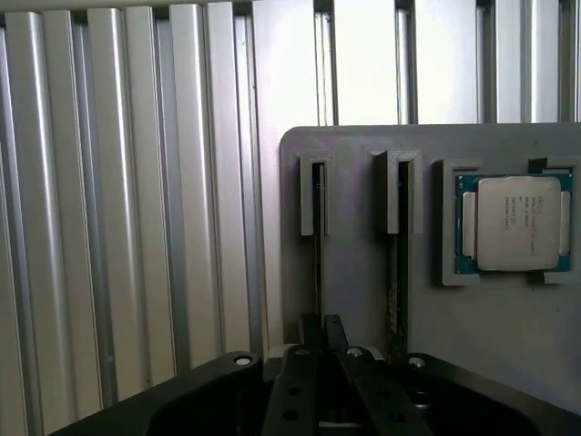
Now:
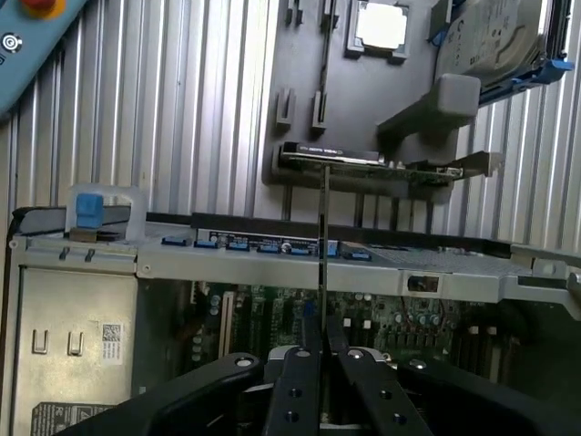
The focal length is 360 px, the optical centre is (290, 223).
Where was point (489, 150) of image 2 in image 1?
out of view
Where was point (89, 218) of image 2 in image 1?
out of view
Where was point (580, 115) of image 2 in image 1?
out of view
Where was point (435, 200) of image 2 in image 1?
out of view
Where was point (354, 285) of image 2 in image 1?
out of view
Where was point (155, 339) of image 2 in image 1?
out of view
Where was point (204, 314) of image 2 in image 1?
out of view
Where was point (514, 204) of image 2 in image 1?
out of view
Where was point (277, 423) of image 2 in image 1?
on the gripper
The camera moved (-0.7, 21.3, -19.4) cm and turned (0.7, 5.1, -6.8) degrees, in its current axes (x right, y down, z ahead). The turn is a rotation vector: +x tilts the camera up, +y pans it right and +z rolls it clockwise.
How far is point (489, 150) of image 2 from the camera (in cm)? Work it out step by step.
Match in image 1: out of view, so can't triangulate
Depth ≈ 40.1 cm
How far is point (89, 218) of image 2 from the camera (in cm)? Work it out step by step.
Match in image 1: out of view, so can't triangulate
Depth ≈ 21.2 cm
